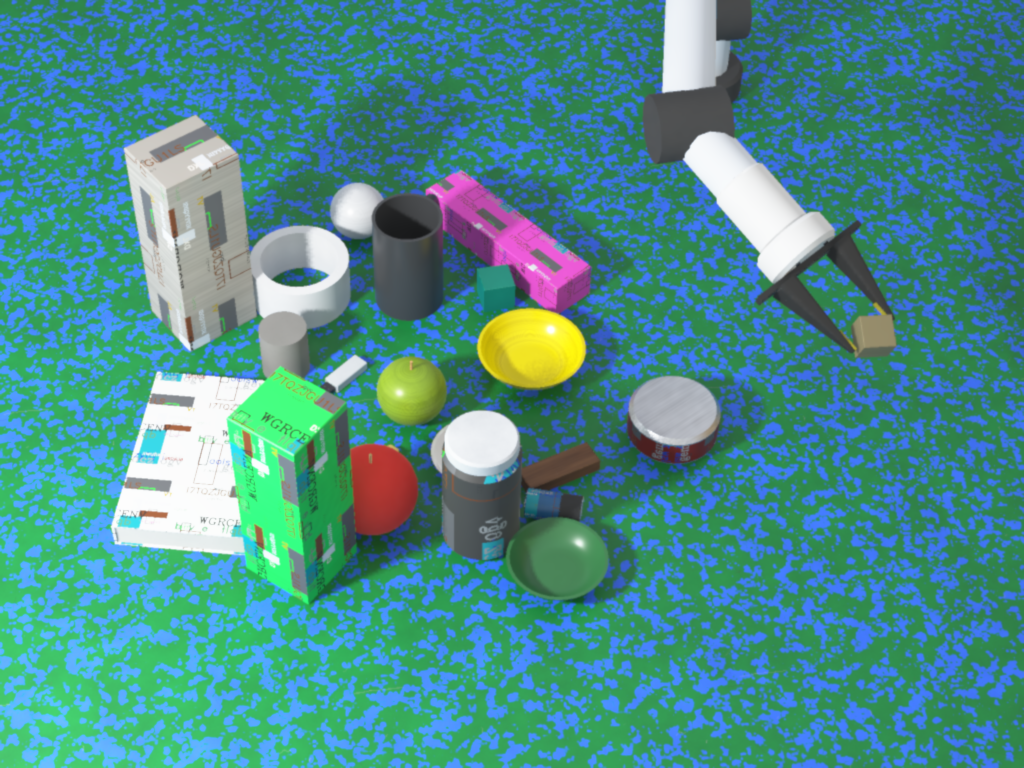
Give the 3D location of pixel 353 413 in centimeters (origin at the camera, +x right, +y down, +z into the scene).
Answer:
(-14.9, 2.8, 175.1)

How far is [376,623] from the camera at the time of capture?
1.59 meters

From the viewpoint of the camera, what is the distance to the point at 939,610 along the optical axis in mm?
1615

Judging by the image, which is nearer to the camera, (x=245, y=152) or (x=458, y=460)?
(x=458, y=460)

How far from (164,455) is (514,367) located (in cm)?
34.4

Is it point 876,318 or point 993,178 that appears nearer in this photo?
point 876,318

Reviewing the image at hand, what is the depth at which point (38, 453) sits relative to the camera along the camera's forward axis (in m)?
1.71

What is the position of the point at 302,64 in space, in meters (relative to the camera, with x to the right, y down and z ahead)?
(-0.236, -0.360, 2.097)

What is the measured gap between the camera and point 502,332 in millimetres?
1805

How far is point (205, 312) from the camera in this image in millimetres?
1777

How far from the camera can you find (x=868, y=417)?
1.76m

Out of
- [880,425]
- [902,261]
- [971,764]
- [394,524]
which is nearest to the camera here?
[971,764]

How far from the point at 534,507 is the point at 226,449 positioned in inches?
11.19

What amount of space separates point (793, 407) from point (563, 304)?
24.9cm

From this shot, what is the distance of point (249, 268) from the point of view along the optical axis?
1780 mm

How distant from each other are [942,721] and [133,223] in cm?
94.6

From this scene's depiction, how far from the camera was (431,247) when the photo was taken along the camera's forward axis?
1.77m
